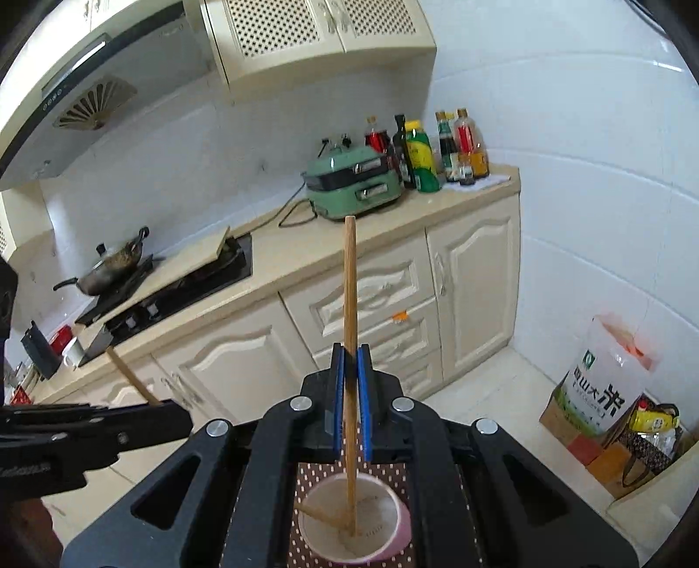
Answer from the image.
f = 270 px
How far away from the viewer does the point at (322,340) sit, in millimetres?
Approximately 707 millimetres.
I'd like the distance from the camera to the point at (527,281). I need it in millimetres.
Approximately 867 millimetres.
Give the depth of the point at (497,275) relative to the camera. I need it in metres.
Approximately 0.848 metres.
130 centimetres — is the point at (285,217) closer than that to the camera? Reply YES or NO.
YES.
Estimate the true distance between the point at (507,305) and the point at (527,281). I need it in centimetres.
Approximately 13.2 centimetres.
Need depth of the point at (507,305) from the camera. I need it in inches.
Approximately 37.4 inches.
